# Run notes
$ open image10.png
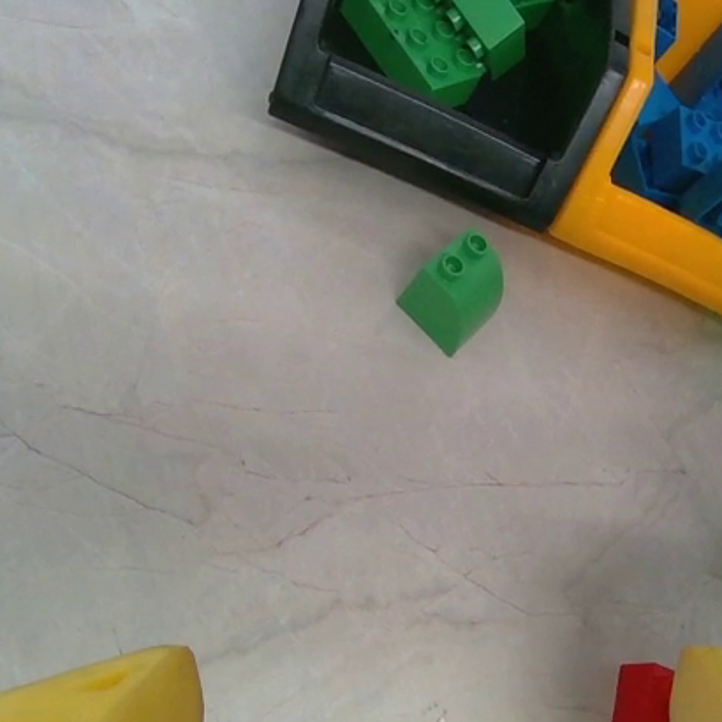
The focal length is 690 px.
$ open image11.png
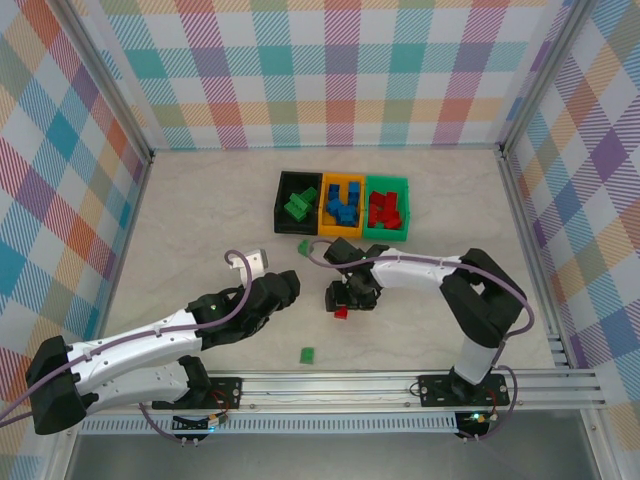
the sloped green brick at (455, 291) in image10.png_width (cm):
4.1
